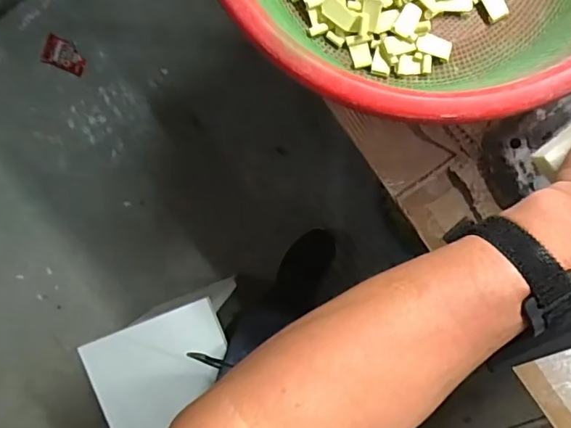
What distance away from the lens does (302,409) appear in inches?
8.80

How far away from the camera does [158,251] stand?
116.9cm

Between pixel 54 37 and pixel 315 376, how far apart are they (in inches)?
44.15

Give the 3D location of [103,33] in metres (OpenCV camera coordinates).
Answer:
(-0.397, -0.396, 1.145)

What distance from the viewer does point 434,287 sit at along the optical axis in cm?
25.6

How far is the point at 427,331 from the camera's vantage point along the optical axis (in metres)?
0.248

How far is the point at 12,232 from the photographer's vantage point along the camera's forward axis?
1165 millimetres

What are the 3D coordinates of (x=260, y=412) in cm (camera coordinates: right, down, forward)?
(-1.1, 8.7, 22.5)

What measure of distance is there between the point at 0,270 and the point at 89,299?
20.1 centimetres

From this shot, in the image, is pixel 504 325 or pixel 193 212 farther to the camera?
pixel 193 212

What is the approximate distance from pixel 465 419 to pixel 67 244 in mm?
1008

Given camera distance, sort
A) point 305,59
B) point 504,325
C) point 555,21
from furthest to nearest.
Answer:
point 555,21, point 305,59, point 504,325

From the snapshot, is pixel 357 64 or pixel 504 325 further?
pixel 357 64

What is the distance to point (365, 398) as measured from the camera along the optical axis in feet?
0.766

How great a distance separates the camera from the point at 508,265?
0.845 feet

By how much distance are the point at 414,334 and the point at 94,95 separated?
106.3 centimetres

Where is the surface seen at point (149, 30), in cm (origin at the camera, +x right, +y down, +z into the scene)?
(-29.9, -40.5, 115.2)

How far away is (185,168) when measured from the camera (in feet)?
3.817

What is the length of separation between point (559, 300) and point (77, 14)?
45.23 inches

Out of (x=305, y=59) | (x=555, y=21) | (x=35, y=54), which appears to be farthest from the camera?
(x=35, y=54)

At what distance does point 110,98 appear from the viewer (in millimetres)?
1149

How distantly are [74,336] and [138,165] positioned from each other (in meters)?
0.410

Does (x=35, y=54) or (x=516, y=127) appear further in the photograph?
(x=35, y=54)
